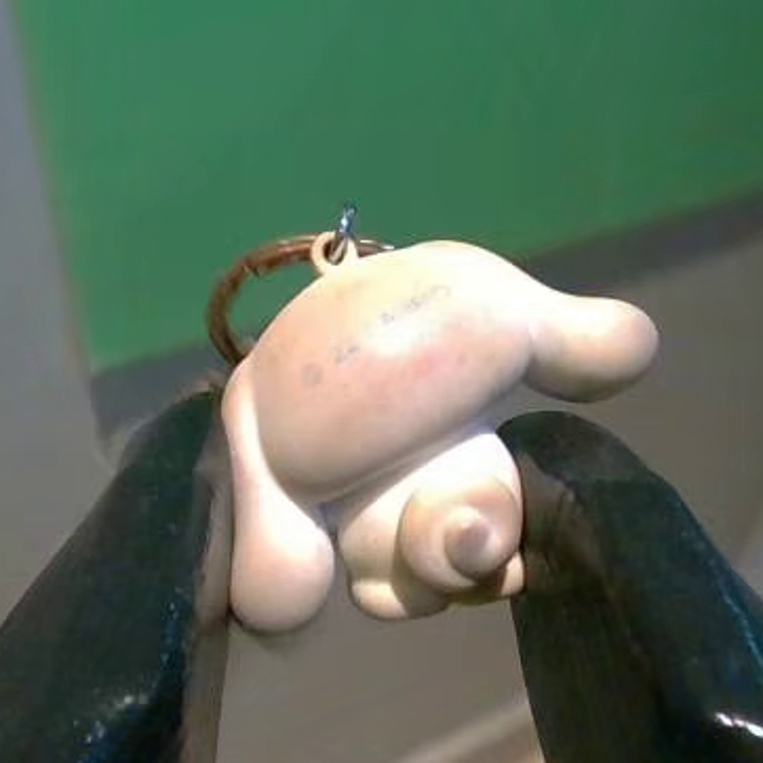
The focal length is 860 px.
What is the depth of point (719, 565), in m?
0.068
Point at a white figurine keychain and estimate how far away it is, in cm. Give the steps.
Pixel: (365, 403)
Edge pixels: (426, 244), (454, 601)
Span in pixels = sqrt((454 - 426)^2 + (601 - 244)^2) = 358 px
True span ≈ 3.6 cm
Depth = focal length * true span / span in pixels = 860 * 3.6 / 358 = 8.6 cm
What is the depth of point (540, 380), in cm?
9.1
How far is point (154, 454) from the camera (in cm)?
8.2
